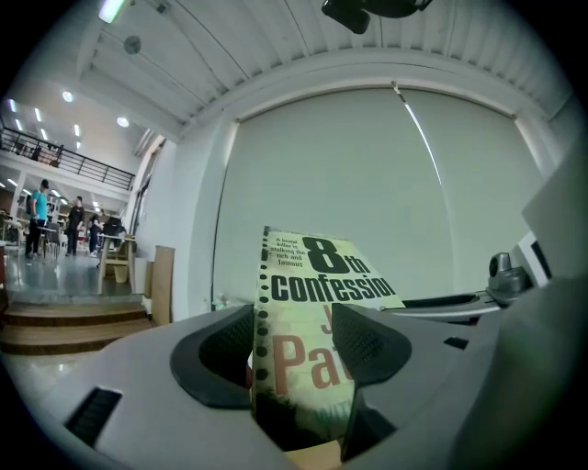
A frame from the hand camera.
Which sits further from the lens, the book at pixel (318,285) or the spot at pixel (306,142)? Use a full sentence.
Of the spot at pixel (306,142) and the book at pixel (318,285), the one sitting further away is the spot at pixel (306,142).
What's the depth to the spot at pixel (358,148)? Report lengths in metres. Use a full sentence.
The camera is separated from the spot at pixel (358,148) by 0.807 metres.
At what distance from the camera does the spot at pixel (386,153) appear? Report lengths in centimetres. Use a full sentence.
Relative to the camera, the spot at pixel (386,153) sits at a depth of 73.1 centimetres.
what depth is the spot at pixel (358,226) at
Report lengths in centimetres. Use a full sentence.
In this image, the depth of the spot at pixel (358,226) is roughly 75.4 centimetres.
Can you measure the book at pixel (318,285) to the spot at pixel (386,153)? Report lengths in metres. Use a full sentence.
The book at pixel (318,285) and the spot at pixel (386,153) are 1.032 metres apart.
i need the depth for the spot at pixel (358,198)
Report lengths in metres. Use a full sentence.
Seen from the camera, the spot at pixel (358,198) lies at a depth of 0.774 metres.
